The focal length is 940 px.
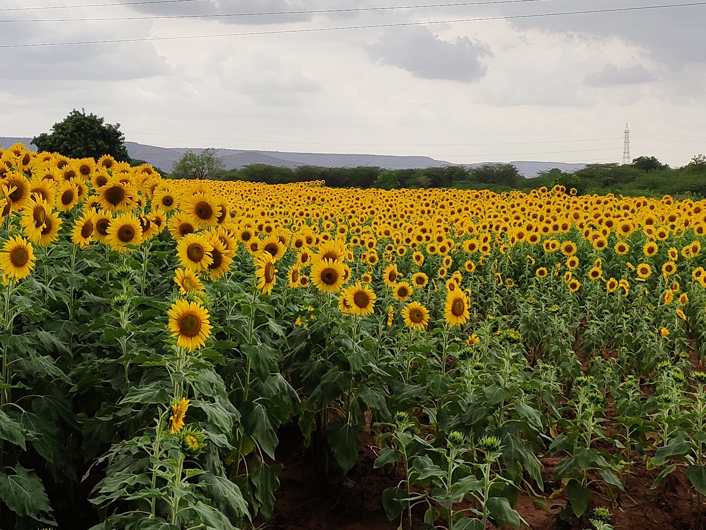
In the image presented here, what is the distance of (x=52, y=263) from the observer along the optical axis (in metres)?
5.64

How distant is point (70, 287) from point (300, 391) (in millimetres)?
1804

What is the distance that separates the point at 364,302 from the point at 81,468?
2.24 meters

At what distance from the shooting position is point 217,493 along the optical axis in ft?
13.1

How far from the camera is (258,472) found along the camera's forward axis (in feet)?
17.9

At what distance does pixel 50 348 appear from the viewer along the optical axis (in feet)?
16.2

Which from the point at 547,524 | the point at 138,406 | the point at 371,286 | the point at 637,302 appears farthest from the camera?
the point at 637,302

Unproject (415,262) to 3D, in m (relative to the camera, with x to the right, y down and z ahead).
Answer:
(0.75, -0.05, 12.70)

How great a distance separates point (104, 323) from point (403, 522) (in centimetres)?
233

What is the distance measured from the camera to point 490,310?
1147 centimetres

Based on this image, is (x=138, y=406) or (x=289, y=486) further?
(x=289, y=486)

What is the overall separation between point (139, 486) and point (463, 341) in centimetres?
368

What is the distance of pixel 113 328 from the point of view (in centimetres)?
444

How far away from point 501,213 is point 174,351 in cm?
1577

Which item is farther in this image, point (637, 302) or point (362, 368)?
point (637, 302)

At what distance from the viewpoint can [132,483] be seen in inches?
149

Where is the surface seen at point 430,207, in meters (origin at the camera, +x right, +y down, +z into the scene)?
(1.50, -1.20, 20.00)

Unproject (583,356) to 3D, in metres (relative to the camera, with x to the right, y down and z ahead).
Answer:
(2.43, 0.98, 10.99)

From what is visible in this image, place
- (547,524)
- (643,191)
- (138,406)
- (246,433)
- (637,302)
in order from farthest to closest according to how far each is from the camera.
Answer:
1. (643,191)
2. (637,302)
3. (547,524)
4. (246,433)
5. (138,406)

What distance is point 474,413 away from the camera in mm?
5691

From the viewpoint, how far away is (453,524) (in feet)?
16.1

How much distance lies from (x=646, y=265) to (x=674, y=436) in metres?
8.59

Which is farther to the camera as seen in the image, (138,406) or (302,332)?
(302,332)
